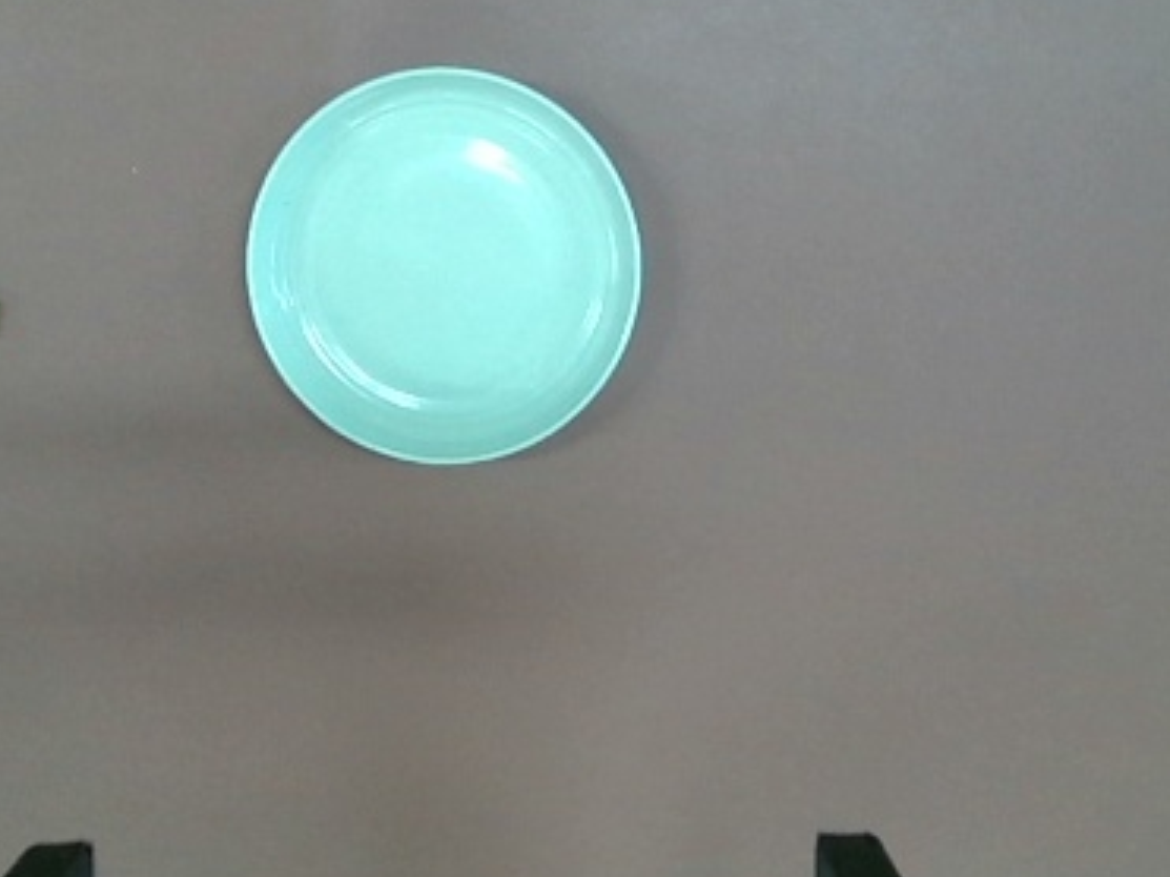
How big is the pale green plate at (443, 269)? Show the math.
Real span ≈ 19.9 cm
Edges: (444, 67), (444, 465)
Span in the image = 465 - 67 = 398 px
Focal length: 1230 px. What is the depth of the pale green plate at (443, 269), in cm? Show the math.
Depth = focal length * real span / span in the image = 1230 * 19.9 / 398 = 61.5 cm
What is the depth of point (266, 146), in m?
0.628
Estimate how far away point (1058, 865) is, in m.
0.688
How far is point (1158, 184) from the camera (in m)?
0.616
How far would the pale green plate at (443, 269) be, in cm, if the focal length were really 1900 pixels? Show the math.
Depth = focal length * real span / span in the image = 1900 * 19.9 / 398 = 95.0 cm
